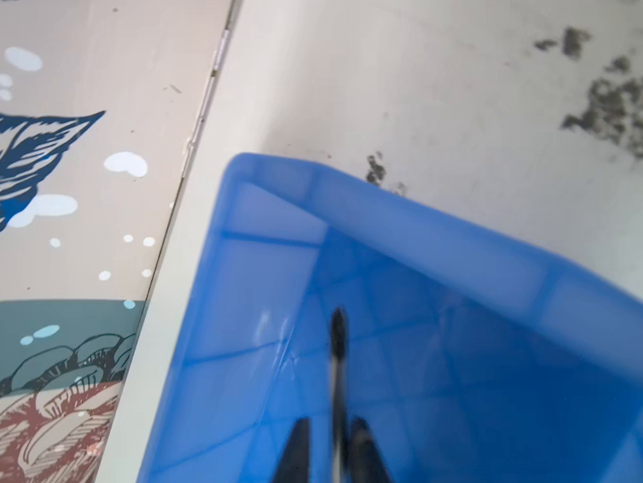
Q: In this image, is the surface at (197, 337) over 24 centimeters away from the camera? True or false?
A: False
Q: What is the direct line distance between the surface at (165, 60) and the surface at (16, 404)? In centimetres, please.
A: That's roughly 29.1 centimeters.
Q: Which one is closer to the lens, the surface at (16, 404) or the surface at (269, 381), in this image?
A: The surface at (269, 381).
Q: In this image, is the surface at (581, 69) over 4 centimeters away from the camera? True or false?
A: True
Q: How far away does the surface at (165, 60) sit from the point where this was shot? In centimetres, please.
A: 24.1 centimeters.
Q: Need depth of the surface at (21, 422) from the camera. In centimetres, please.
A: About 28.5 centimeters from the camera.
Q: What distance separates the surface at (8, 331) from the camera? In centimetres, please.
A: Estimated at 25.0 centimeters.
